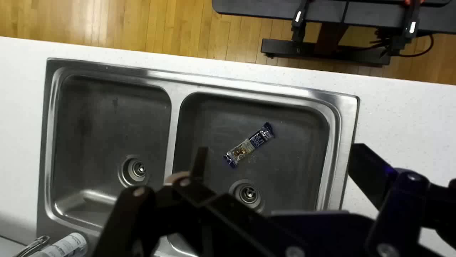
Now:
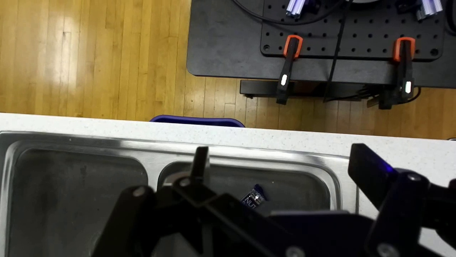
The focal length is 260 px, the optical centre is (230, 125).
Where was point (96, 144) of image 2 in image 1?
[128, 73]
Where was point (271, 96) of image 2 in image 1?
[291, 56]
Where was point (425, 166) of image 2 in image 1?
[421, 107]
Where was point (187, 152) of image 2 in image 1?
[206, 83]
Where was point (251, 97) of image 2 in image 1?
[272, 57]
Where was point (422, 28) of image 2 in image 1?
out of view
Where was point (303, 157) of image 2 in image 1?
[309, 94]
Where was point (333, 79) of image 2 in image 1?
[345, 20]
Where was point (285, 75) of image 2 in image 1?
[299, 11]
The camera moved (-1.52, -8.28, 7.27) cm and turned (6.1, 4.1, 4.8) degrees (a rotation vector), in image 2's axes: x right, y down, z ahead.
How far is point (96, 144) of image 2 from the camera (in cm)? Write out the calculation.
Same point in image 1: (128, 73)
Lens distortion: small
With the camera's turn undone = (128, 73) rotated by (-6.1, -4.1, -4.8) degrees = (105, 110)
Disparity in y = 110 − 144 = -34 px
Pixels from centre = 110 − 125 = -15 px
Depth = (focal length × move down − pixels from centre × move ahead) ÷ disparity = (260 × (-8.28) − (-15) × 7.27) ÷ (-34) = (-2152.8 − (-109.05)) ÷ (-34) = -2043.75 ÷ (-34) = 60.1 cm
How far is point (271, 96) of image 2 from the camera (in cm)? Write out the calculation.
Same point in image 1: (291, 56)
Lens distortion: small
With the camera's turn undone = (291, 56) rotated by (-6.1, -4.1, -4.8) degrees = (266, 82)
Disparity in y = 82 − 96 = -14 px
Pixels from centre = 82 − 125 = -43 px
Depth = (focal length × move down − pixels from centre × move ahead) ÷ disparity = (260 × (-8.28) − (-43) × 7.27) ÷ (-14) = (-2152.8 − (-312.61)) ÷ (-14) = -1840.19 ÷ (-14) = 131.4 cm
